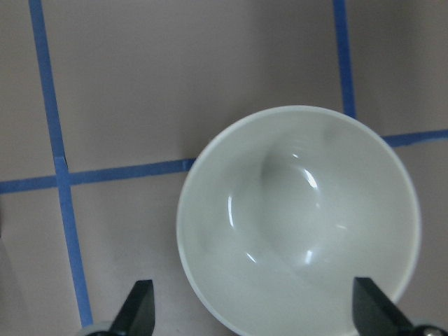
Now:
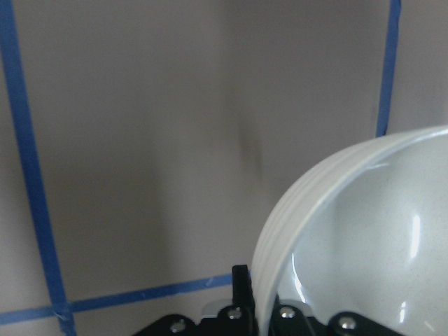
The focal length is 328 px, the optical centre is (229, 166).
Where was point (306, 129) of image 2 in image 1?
out of view
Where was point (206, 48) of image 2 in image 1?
out of view
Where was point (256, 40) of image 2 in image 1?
out of view
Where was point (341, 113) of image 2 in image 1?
out of view
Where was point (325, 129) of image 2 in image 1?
out of view
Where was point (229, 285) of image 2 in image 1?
out of view
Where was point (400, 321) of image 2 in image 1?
out of view
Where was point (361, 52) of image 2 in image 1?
out of view
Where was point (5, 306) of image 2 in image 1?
out of view
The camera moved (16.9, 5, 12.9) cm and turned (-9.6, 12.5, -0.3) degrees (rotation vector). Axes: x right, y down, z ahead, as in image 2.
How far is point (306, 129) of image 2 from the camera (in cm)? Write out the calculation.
In image 1: out of view, so can't triangulate
Estimated depth ≈ 25.0 cm
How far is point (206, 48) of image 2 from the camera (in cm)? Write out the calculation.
In image 1: out of view, so can't triangulate
Estimated depth ≈ 21.4 cm
